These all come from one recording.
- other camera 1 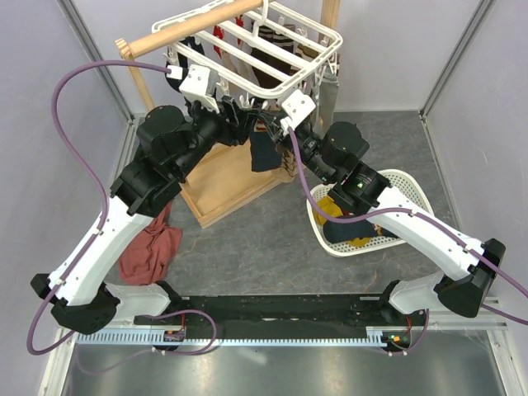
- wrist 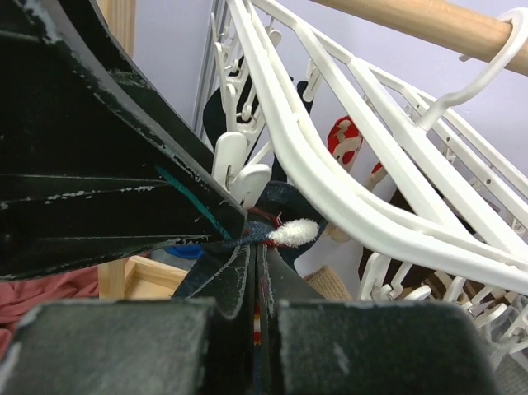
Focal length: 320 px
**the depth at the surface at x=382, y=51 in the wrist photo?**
54.2 cm.

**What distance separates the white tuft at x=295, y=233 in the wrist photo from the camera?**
12.9 cm.

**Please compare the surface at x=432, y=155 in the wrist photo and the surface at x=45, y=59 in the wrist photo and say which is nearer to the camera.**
The surface at x=45, y=59 in the wrist photo.

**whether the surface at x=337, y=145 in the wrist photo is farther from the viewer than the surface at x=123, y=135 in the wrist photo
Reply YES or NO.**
YES.

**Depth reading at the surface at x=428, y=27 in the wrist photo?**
23.7 cm.

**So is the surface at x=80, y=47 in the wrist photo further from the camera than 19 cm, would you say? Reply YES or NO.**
NO.

